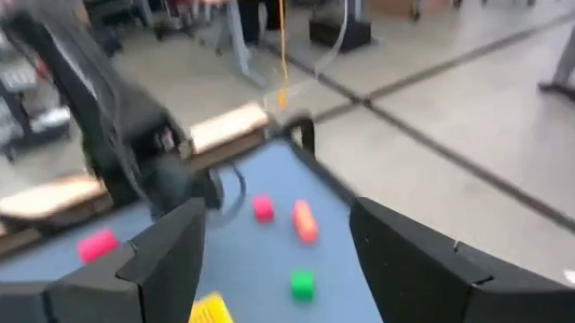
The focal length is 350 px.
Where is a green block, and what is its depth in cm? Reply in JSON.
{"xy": [303, 278], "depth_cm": 50.2}
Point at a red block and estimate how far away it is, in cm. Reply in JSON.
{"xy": [99, 242], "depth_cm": 61.2}
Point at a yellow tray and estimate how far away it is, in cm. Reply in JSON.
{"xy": [205, 312], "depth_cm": 46.7}
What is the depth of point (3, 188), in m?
2.122
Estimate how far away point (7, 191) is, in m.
2.097
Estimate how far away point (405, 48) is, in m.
2.934
